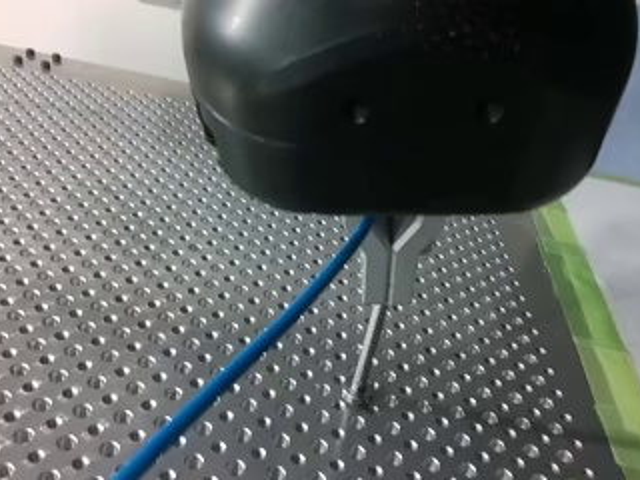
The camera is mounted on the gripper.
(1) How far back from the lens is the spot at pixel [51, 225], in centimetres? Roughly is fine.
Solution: Somewhere near 44 centimetres.
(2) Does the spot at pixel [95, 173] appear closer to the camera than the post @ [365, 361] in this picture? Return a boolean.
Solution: False
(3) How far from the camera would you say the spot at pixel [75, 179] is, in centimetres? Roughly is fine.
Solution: It's 50 centimetres away.
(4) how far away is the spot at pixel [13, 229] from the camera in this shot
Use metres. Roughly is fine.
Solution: That's 0.43 metres.
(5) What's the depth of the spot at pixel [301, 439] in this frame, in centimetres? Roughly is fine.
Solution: The camera is 31 centimetres from the spot at pixel [301, 439].
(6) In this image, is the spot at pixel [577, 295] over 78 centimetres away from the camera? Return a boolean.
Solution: False
